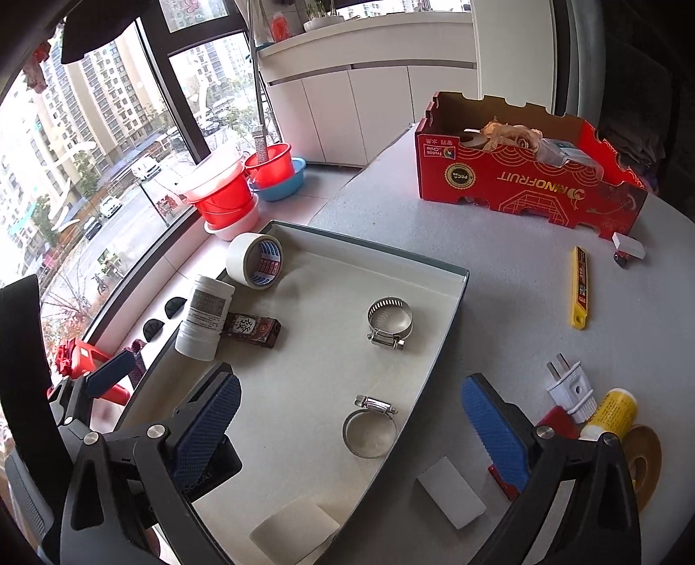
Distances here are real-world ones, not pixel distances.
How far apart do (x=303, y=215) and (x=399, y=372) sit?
3.910ft

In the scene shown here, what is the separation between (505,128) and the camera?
0.280m

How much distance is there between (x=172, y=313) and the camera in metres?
0.764

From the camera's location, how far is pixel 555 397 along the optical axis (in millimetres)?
140

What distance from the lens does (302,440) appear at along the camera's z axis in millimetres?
166

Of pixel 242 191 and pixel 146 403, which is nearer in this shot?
pixel 146 403

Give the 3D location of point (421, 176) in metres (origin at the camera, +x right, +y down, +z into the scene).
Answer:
(0.081, -0.136, 0.274)

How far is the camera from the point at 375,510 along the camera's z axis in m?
0.132

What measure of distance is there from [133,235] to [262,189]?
772mm

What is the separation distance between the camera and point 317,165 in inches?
61.25

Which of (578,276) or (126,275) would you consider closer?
(578,276)

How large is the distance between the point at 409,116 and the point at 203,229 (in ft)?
3.955

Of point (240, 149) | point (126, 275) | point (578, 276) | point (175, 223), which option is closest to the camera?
point (578, 276)

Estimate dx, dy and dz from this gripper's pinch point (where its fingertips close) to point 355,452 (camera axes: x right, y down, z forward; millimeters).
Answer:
(2, 65, 24)

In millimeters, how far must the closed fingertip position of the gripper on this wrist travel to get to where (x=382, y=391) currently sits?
60

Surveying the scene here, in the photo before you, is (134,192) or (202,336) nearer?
(202,336)

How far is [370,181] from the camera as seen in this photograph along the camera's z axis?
34.6 centimetres

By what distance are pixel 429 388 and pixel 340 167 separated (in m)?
1.556

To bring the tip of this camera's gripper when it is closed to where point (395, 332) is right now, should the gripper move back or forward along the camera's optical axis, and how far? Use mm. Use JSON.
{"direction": "forward", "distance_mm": 71}

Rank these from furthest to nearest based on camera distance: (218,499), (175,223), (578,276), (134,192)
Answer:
1. (175,223)
2. (134,192)
3. (578,276)
4. (218,499)

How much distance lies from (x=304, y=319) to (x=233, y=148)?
3.850ft

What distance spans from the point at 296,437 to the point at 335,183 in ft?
4.613

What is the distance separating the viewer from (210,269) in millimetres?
1182

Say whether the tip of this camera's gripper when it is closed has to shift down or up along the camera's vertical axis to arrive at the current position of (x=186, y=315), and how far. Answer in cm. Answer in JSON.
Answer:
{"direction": "up", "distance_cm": 2.1}

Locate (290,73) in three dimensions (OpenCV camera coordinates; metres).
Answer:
(-0.307, -1.148, 0.992)

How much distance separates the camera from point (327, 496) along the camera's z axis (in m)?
0.140

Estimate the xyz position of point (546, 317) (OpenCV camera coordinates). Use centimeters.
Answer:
(16.7, 1.7, 18.3)
